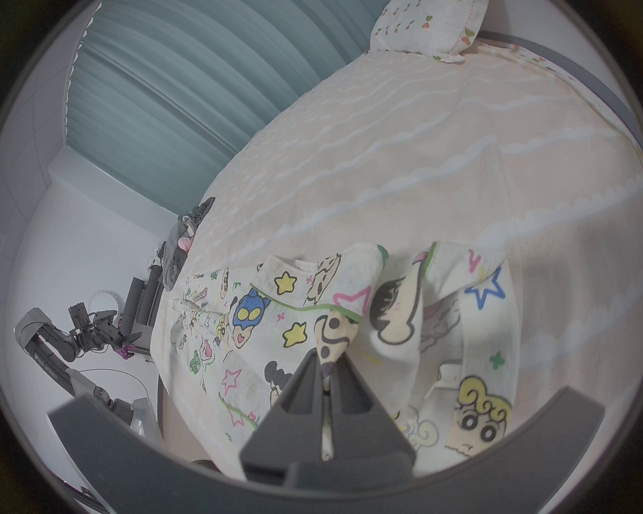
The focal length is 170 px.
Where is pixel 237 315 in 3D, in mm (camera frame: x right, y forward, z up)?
(-84, 160, -58)

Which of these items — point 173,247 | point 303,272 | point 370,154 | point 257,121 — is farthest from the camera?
point 257,121

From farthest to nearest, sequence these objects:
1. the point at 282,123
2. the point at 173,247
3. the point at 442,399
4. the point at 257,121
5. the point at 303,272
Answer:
the point at 257,121 → the point at 173,247 → the point at 282,123 → the point at 303,272 → the point at 442,399

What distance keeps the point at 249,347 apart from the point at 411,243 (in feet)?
0.514

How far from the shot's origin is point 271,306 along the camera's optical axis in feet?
0.470

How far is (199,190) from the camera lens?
5.756ft

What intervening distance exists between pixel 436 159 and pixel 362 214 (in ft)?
0.291

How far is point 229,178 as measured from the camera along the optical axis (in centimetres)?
75.1

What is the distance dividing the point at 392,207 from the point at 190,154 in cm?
205.6

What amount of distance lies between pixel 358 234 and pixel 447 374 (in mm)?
122

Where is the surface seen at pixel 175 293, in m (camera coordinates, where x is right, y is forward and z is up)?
(-0.608, 0.581, -0.152)

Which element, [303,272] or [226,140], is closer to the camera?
[303,272]

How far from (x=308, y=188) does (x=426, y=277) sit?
0.206 metres

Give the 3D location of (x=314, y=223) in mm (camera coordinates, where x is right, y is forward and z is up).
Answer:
(-7, 194, 39)

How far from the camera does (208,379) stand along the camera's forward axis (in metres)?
0.191

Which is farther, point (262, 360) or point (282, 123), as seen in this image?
point (282, 123)

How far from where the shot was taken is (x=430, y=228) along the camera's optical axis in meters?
0.112

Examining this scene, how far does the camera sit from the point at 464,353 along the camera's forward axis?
65mm

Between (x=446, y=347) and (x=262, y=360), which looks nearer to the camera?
(x=446, y=347)

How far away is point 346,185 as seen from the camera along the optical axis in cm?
18.8

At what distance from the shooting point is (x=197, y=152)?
1.302m

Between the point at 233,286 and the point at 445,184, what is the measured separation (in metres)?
0.276

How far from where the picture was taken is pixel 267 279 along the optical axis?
158mm
